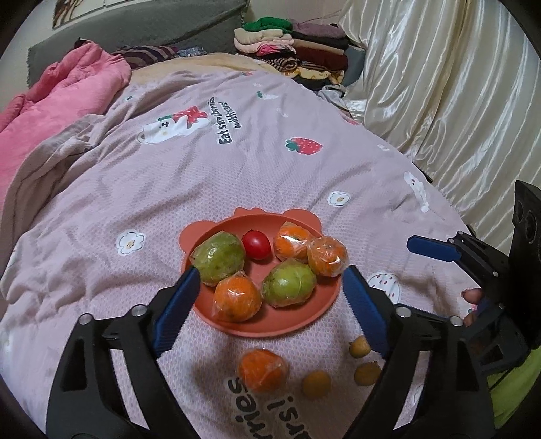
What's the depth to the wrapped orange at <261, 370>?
Looks like 12.6 centimeters.
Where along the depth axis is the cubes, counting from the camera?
The camera can't see the cubes from here.
